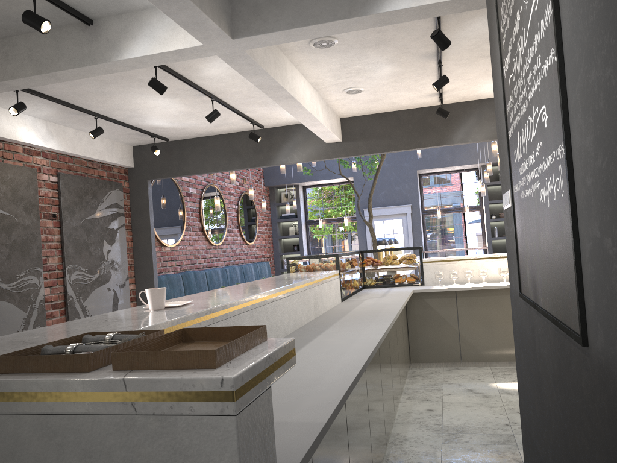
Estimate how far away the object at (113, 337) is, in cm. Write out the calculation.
Edges: (82, 337), (144, 335)
Actual size: about 15.6 cm
Apparent size = sqrt((144 - 82)^2 + (337 - 335)^2) = 62 px
Focal length: about 530 px
Distance = focal length * actual size / apparent size = 530 * 15.6 / 62 = 133.4 cm
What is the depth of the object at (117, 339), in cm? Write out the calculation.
Edges: (82, 338), (144, 335)
Actual size: about 15.8 cm
Apparent size = sqrt((144 - 82)^2 + (338 - 335)^2) = 62 px
Distance = focal length * actual size / apparent size = 530 * 15.8 / 62 = 135.1 cm
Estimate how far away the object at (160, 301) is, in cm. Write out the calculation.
Edges: (138, 295), (192, 301)
Actual size: about 25.1 cm
Apparent size = sqrt((192 - 138)^2 + (301 - 295)^2) = 54 px
Distance = focal length * actual size / apparent size = 530 * 25.1 / 54 = 246.4 cm
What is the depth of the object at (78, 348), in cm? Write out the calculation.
Edges: (41, 349), (115, 346)
Actual size: about 17.2 cm
Apparent size = sqrt((115 - 41)^2 + (349 - 346)^2) = 74 px
Distance = focal length * actual size / apparent size = 530 * 17.2 / 74 = 123.2 cm
